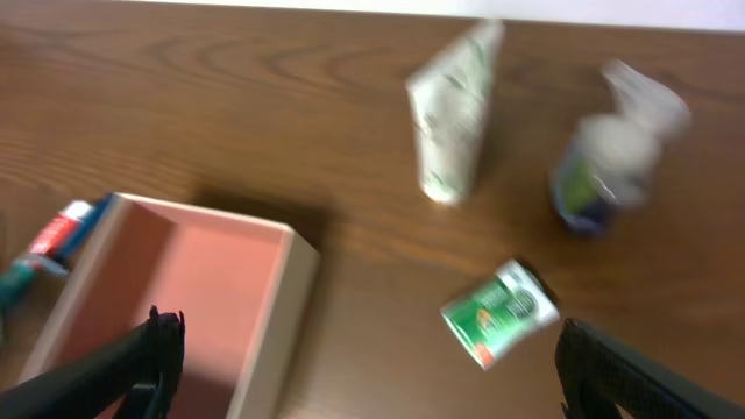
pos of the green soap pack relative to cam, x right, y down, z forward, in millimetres 111, 99, 338
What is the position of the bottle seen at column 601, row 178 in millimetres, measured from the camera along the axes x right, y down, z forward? 184, -23, 298
